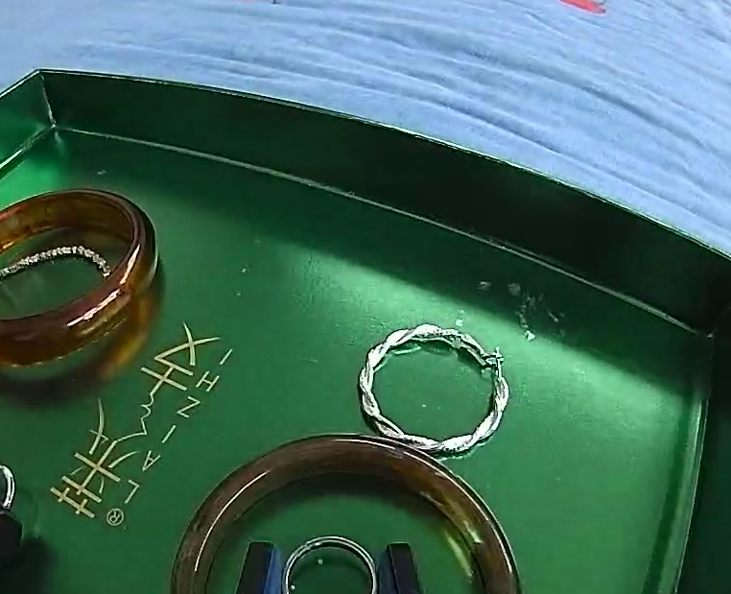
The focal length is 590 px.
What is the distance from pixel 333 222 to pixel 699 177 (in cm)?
19.0

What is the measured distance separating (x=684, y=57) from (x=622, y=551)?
1.308ft

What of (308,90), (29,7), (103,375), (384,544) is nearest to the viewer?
(384,544)

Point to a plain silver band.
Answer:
(328,582)

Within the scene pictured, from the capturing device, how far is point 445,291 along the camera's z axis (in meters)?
0.182

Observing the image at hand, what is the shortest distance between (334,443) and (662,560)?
0.292ft

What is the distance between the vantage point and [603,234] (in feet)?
0.574

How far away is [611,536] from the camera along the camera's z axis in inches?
5.15

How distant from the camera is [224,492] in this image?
0.411 ft

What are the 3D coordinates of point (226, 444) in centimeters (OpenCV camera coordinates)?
(-3.5, 3.7, 14.2)

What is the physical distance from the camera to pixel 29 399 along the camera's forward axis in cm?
14.8

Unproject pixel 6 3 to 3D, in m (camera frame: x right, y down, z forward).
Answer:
(-0.337, -0.309, 0.452)

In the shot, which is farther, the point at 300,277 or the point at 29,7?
the point at 29,7

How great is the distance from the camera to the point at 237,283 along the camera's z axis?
181mm

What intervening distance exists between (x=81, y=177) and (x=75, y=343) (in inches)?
4.01

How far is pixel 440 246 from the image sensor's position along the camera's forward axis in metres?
0.194

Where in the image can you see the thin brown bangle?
(494, 538)

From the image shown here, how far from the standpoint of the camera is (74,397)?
0.150m
